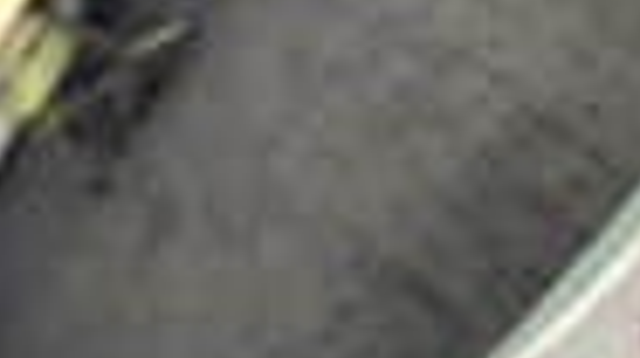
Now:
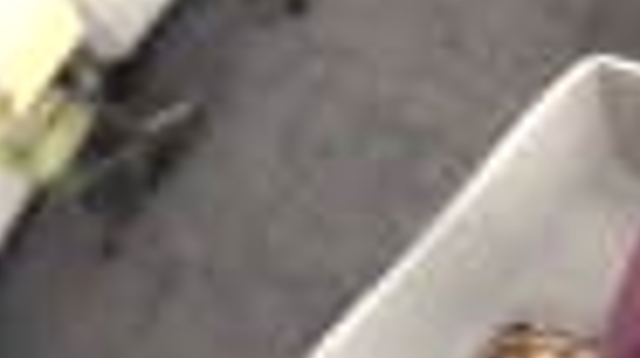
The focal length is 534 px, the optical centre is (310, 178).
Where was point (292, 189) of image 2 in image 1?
[297, 116]
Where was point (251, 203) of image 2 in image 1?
[252, 132]
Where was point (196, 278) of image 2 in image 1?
[196, 214]
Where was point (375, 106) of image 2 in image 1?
[386, 24]
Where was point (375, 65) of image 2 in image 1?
out of view
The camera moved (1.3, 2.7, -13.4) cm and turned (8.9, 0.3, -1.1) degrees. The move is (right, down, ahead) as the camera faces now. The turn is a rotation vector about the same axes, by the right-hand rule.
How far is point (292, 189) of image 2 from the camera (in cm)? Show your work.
In image 1: (297, 116)
Lens distortion: small
With the camera's turn undone = (297, 116) rotated by (-8.9, -0.3, 1.1) degrees = (295, 199)
Disparity in y = 199 − 189 = 10 px
Pixels from centre = 199 − 178 = 21 px
Depth = (focal length × move down − pixels from centre × move ahead) ÷ disparity = (534 × 2.7 − 21 × (-13.4)) ÷ 10 = (1441.8 − (-281.4)) ÷ 10 = 1723.2 ÷ 10 = 172.3 cm
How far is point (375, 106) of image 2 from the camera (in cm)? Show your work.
In image 1: (386, 24)
Lens distortion: small
With the camera's turn undone = (386, 24) rotated by (-8.9, -0.3, 1.1) degrees = (383, 112)
Disparity in x = 383 − 375 = 8 px, too small to triangulate
Depth by eye ≈ 172.3 cm
